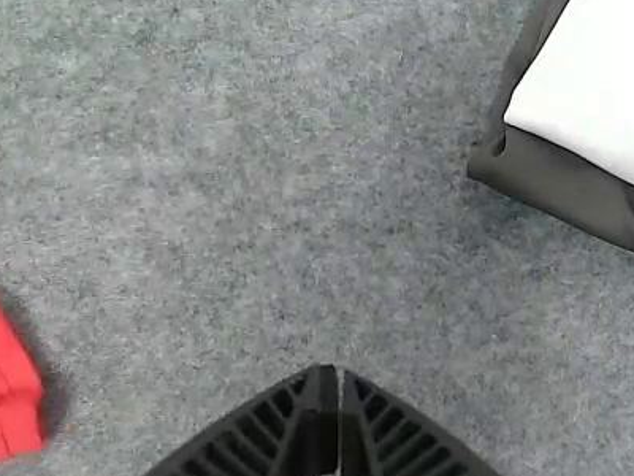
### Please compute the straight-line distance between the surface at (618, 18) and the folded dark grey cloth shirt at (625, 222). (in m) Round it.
0.08m.

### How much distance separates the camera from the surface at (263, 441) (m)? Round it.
0.11m.

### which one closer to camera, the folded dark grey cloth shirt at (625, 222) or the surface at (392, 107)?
The folded dark grey cloth shirt at (625, 222).

